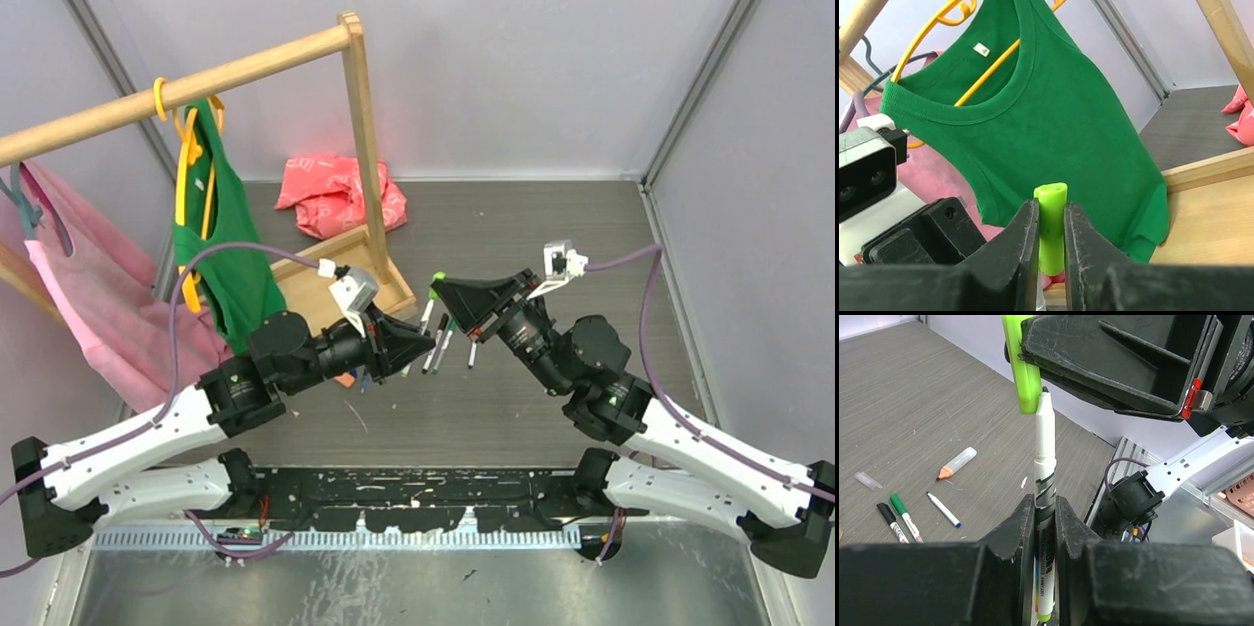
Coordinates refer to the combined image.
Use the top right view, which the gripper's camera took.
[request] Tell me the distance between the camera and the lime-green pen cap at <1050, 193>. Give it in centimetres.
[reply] About 13.9 cm.
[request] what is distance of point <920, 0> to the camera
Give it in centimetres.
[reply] About 70.9 cm.
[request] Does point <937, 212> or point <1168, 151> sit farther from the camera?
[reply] Point <1168, 151>.
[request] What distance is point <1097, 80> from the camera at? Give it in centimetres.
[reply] About 53.4 cm.
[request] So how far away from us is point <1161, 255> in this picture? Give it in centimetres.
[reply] About 57.6 cm.
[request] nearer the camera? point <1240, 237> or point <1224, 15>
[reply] Point <1224, 15>.
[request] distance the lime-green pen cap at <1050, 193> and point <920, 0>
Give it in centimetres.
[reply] About 70.0 cm.
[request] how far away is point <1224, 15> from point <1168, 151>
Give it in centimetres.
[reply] About 48.6 cm.
